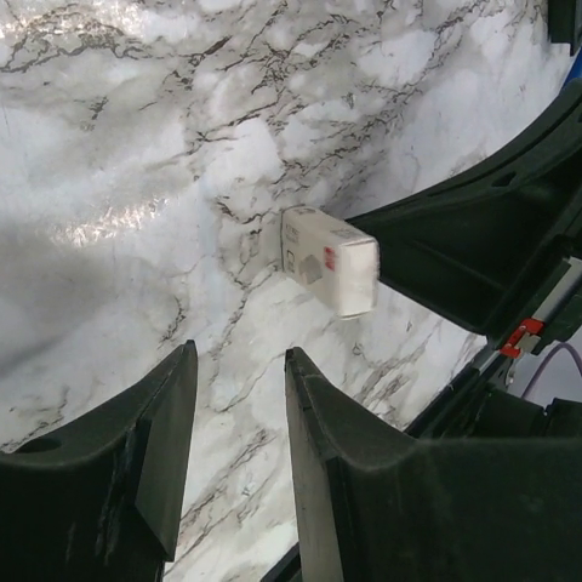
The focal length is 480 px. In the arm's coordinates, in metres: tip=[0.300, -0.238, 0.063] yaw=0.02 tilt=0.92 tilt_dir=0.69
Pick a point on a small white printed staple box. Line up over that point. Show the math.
Small white printed staple box: pixel (331, 257)
Where the gripper would land: (152, 316)
Gap right in the picture ≈ 0.051 m
Gap up in the picture ≈ 0.021 m
Picture right, in the arm's axes = (cos(yaw), sin(yaw)) = (cos(0.02), sin(0.02)) = (1.000, 0.020)
Picture up, in the arm's axes = (-sin(yaw), cos(yaw)) = (-0.020, 1.000)
Move = gap right · picture right + gap up · picture up = 0.051 · (1.000, 0.020) + 0.021 · (-0.020, 1.000) = (0.051, 0.022) m
New position = tip + move = (0.300, -0.238) + (0.051, 0.022) = (0.351, -0.216) m
Length of the move = √(0.051² + 0.022²) = 0.056 m
Lined up before moving (within 0.02 m)? 0.056 ≥ 0.02, so no
